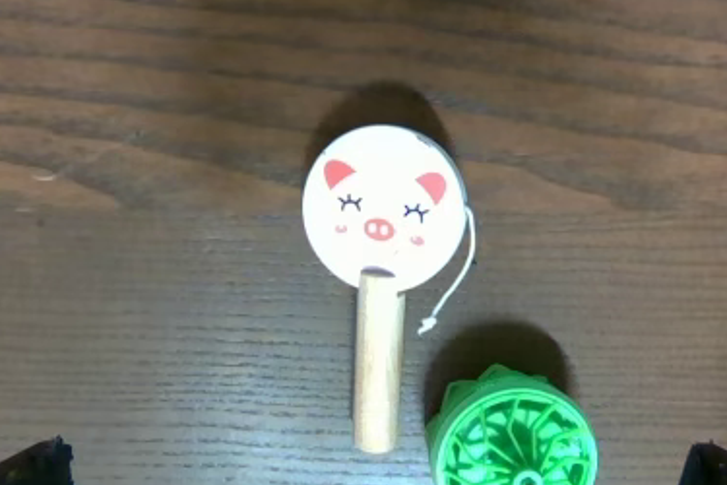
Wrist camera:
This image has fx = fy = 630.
Roughly how long would you say the wooden handle at (382, 301) is? Tell me briefly.
Answer:
Approximately 5.9 cm.
To grasp the wooden handle at (382, 301), what opening width is needed? Tell me briefly.
Answer:
1.5 cm
